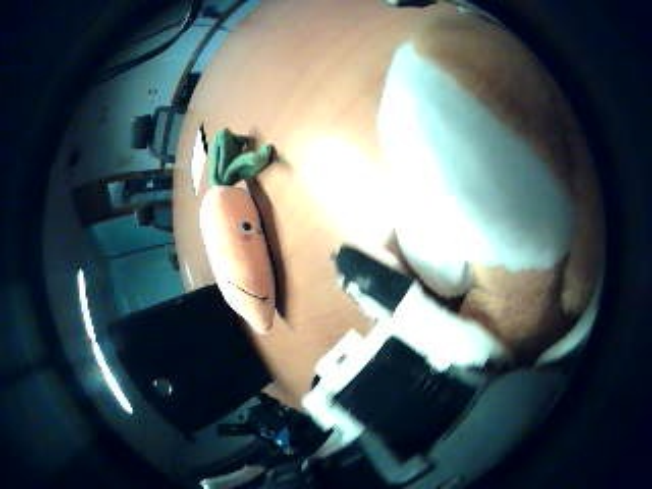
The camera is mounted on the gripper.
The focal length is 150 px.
<question>which is deeper the spot at (208, 219) or the spot at (200, 194)
Format: JSON</question>
<answer>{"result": "spot at (200, 194)"}</answer>
<question>which is deeper the spot at (424, 253) or the spot at (225, 280)
Format: JSON</question>
<answer>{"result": "spot at (225, 280)"}</answer>
<question>which is deeper the spot at (367, 102) or the spot at (327, 133)
Format: JSON</question>
<answer>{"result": "spot at (327, 133)"}</answer>
